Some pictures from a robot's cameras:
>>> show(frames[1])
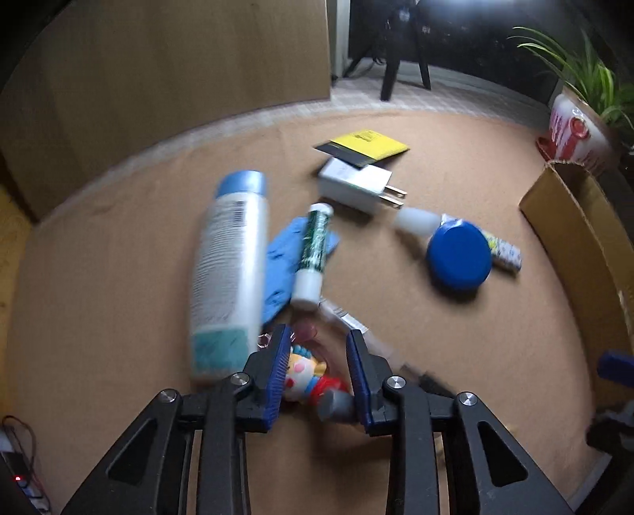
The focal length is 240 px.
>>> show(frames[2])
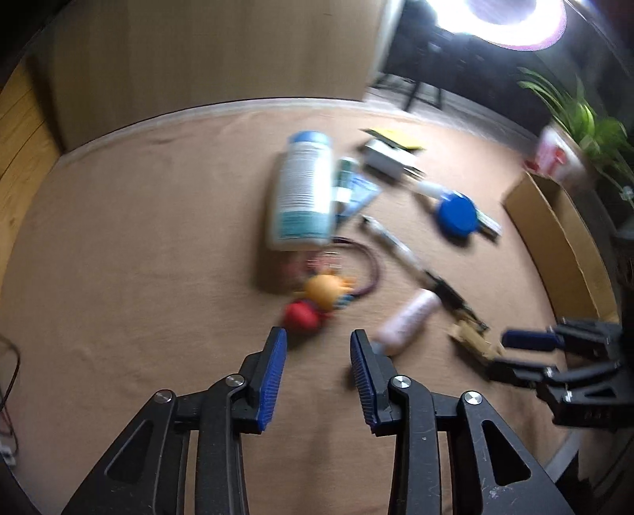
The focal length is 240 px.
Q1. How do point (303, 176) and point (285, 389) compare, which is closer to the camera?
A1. point (285, 389)

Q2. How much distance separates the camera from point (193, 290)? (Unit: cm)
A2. 16.2

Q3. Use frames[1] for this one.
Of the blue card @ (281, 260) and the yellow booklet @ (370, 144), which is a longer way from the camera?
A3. yellow booklet

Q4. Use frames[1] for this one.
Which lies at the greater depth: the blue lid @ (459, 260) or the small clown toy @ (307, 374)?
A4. blue lid

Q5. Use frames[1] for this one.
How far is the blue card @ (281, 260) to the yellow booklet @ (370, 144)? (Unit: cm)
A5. 14.4

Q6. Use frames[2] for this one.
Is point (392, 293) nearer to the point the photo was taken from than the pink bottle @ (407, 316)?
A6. Nope

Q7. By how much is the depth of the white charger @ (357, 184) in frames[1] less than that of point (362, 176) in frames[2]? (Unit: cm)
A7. 7.5

